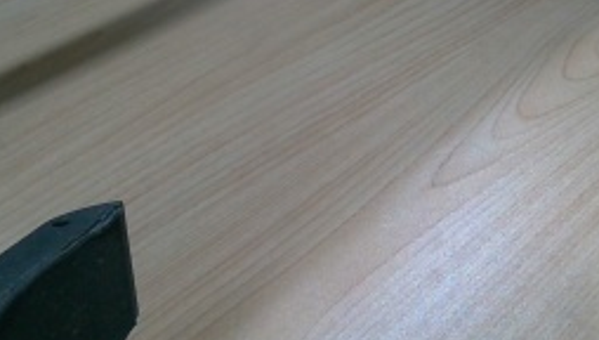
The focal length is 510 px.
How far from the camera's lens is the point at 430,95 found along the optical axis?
0.651 feet

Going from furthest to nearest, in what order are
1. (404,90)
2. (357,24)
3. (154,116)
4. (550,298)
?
(357,24)
(154,116)
(404,90)
(550,298)

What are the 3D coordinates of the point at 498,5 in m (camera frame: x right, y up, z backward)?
(0.094, 0.077, -0.240)

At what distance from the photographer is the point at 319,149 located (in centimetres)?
18.7

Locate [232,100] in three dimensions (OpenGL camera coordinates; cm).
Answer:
(-2.8, 2.9, -22.2)

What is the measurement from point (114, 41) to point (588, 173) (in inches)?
9.50

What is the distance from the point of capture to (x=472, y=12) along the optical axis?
0.239 metres

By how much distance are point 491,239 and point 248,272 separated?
72 mm

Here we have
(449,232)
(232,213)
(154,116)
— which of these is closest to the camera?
(449,232)

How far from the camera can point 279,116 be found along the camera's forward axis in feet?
0.678

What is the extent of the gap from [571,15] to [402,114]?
0.099 m

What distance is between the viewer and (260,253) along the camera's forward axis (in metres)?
0.157

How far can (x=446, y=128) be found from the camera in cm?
18.3

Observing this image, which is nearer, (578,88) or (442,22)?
(578,88)

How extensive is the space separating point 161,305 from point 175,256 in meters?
0.018

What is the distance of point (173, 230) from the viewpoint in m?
0.171

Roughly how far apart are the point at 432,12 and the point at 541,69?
0.068m

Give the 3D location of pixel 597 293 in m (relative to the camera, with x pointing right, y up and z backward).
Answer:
(0.076, -0.032, -0.125)

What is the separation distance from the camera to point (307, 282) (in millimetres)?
146

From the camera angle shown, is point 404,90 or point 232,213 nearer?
point 232,213

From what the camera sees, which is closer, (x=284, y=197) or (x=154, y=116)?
(x=284, y=197)

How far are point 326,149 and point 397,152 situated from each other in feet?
0.084

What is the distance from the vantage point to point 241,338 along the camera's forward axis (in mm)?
136
